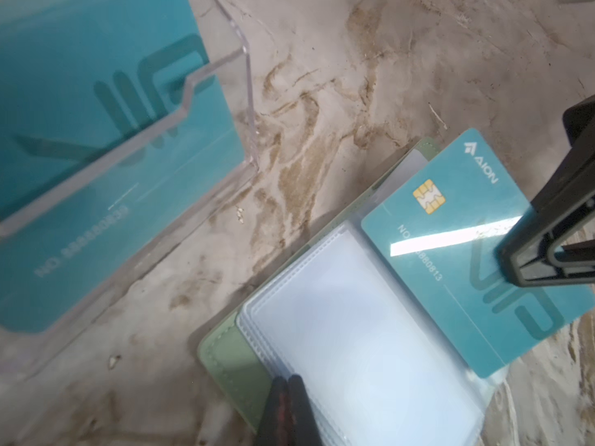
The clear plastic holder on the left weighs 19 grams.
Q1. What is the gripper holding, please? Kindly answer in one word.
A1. Card

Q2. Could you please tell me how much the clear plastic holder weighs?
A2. 19 grams

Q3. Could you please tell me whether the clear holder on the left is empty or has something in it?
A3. The clear holder has something in it.

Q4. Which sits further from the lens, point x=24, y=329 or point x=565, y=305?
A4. Point x=565, y=305

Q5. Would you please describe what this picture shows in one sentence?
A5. A gripper holds a teal VIP card above a green and white wallet-like item on a marbled surface, beside a clear holder with more teal card material in it.

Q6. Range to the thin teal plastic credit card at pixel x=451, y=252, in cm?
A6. 11.3 centimeters

